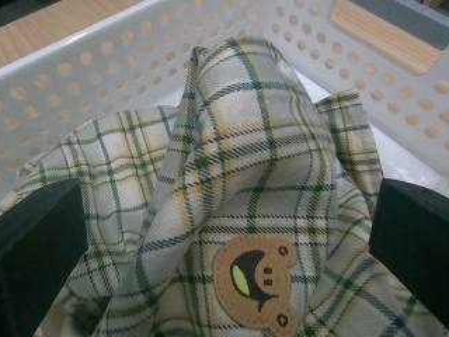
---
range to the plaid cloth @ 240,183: 3 inches
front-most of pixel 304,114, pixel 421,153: pixel 304,114
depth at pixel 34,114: 7 inches
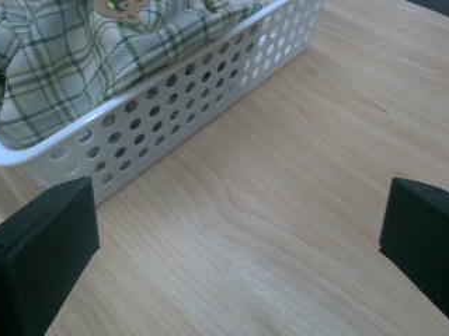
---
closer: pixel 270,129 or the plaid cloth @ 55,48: the plaid cloth @ 55,48
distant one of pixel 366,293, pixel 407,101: pixel 407,101
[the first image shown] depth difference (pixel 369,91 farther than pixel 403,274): 6 inches
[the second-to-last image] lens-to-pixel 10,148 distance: 7 inches
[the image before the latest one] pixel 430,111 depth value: 8 inches
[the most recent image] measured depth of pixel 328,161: 9 inches
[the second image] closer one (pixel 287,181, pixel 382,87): pixel 287,181
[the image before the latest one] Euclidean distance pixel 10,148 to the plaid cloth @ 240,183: 7 inches
